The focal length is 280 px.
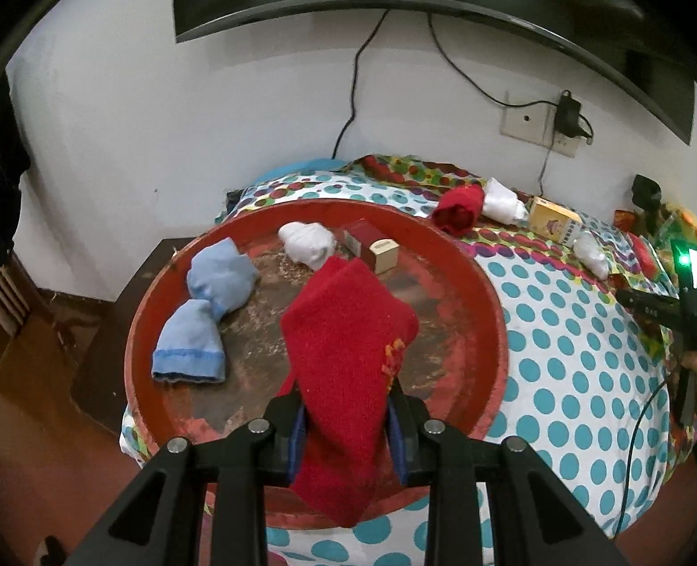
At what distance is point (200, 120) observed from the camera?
1.335ft

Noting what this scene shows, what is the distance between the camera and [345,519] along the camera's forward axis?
0.250 ft

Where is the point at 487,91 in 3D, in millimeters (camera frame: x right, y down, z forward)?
(225, -315, 322)

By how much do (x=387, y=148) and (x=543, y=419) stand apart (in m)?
0.444

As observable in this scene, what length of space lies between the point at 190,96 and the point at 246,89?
0.406 feet

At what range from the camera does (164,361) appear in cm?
17.3

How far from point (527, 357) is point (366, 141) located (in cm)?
40.2

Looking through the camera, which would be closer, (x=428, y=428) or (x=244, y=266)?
(x=428, y=428)

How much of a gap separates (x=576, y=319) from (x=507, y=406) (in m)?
0.158

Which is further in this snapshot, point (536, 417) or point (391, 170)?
point (391, 170)

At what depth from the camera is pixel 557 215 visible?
1.026ft

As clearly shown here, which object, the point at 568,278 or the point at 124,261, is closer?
the point at 568,278

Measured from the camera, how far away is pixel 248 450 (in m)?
0.060

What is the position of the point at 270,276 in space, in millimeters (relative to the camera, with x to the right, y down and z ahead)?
(-82, -8, 283)

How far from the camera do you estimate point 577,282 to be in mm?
274

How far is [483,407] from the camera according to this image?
14.4cm

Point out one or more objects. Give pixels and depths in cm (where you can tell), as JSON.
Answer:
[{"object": "white sock ball", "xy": [308, 244], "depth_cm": 26.3}, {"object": "dark low stand", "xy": [140, 296]}, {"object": "round red tray", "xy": [489, 305], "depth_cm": 20.8}, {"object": "small box", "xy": [384, 255], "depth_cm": 26.7}, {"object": "knotted blue sock", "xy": [203, 314], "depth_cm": 19.4}, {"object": "red sock", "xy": [350, 331], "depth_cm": 9.5}]

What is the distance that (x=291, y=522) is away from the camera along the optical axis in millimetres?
98
